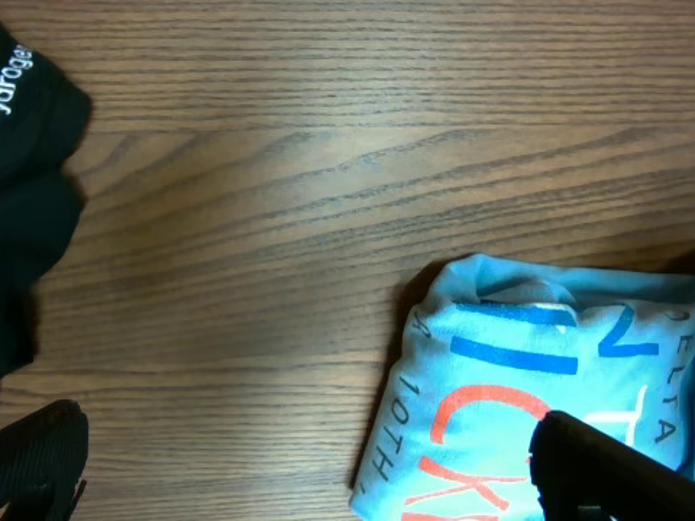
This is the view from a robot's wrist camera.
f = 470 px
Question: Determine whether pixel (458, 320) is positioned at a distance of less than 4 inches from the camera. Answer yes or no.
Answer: No.

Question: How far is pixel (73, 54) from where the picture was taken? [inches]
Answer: Approximately 8.3 inches.

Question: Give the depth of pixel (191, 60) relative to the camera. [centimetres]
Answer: The depth is 22.1 centimetres.

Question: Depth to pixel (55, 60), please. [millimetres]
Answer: Depth: 211 millimetres.

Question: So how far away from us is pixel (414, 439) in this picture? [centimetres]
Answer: The depth is 23.1 centimetres.

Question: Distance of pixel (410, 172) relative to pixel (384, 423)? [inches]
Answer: 5.2 inches or so.

